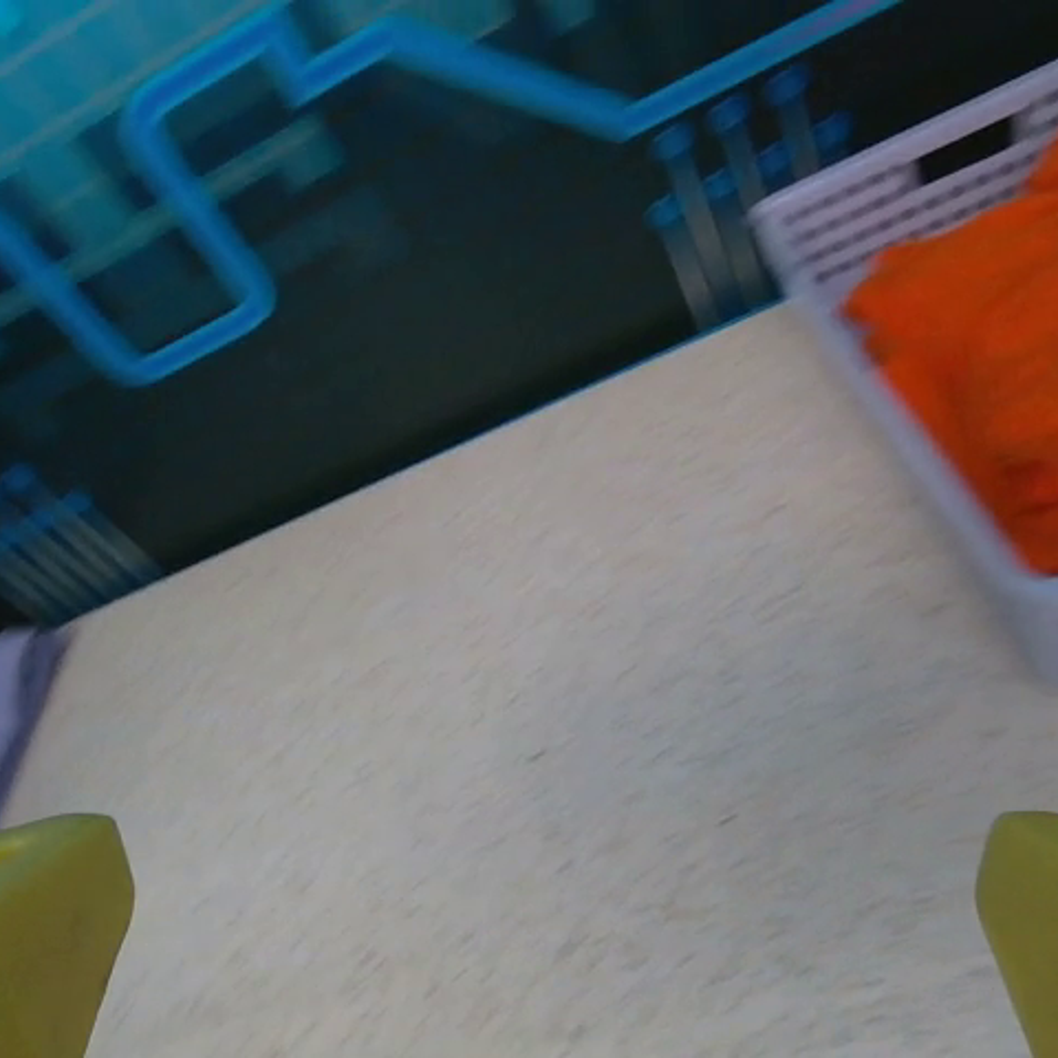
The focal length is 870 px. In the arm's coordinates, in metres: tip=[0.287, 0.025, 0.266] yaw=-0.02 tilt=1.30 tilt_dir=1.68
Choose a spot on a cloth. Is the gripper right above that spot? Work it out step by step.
Cloth: pixel (1056, 336)
Where the gripper would land: below the picture
Offset right in the picture ≈ 0.174 m
Offset up in the picture ≈ 0.330 m
Picture right, in the arm's axes = (cos(yaw), sin(yaw)) = (cos(-0.02), sin(-0.02)) = (1.000, -0.020)
Picture up, in the arm's axes = (-sin(yaw), cos(yaw)) = (0.020, 1.000)
Move = offset right × picture right + offset up × picture up = 0.174 × (1.000, -0.020) + 0.330 × (0.020, 1.000) = (0.181, 0.327) m
New position = tip + move = (0.287, 0.025) + (0.181, 0.327) = (0.468, 0.352) m
Length of the move = √(0.181² + 0.327²) = 0.374 m
Lined up (within 0.02 m)? 0.374 ≥ 0.02, so no
